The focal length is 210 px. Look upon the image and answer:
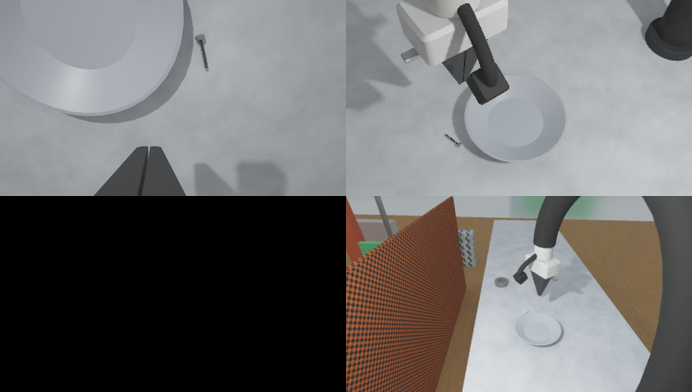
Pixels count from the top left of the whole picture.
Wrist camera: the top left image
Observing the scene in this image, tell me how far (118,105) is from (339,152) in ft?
0.74

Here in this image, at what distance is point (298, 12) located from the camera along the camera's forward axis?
156 millimetres

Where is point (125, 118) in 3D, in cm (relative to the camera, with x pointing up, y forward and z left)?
(-1.9, 19.8, 4.5)

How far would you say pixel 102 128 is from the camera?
203mm

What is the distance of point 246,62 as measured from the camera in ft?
0.57

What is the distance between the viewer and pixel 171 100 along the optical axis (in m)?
0.19

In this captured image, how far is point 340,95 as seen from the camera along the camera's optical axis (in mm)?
188

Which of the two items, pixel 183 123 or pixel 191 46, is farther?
pixel 183 123

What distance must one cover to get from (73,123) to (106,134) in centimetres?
3.2

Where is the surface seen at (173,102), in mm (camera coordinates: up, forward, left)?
(-4, 191, 0)

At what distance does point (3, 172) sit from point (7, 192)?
0.108ft

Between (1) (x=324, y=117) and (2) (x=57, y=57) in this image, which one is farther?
(1) (x=324, y=117)

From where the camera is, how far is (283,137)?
0.21 metres

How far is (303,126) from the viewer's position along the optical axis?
0.20m

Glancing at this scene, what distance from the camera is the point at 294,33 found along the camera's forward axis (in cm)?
16.3

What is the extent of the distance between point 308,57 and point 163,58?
11.9 cm

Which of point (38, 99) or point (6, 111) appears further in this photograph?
point (6, 111)
